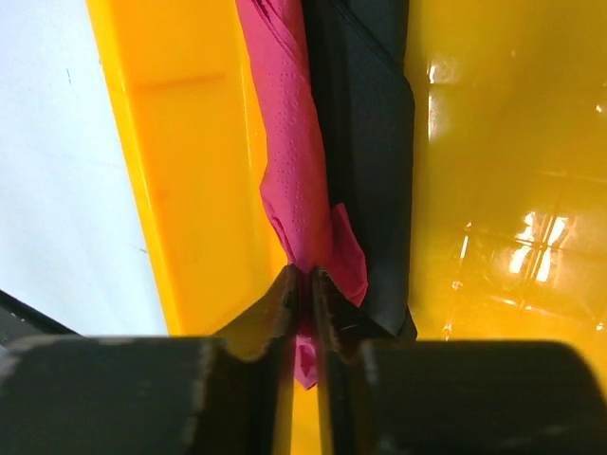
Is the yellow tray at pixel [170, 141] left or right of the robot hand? Left, that's it.
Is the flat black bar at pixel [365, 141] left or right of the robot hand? Right, that's it.
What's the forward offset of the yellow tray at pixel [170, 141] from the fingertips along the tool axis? About 0.037 m, forward only.
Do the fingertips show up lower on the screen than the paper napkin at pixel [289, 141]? Yes.
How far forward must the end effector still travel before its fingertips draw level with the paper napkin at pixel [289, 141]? 0.025 m ahead.
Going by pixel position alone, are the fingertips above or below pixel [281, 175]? The fingertips appear below pixel [281, 175] in the picture.
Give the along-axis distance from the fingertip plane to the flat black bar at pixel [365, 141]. 0.036 m from the fingertips.
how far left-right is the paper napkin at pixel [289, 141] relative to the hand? Roughly 0.005 m to the left.
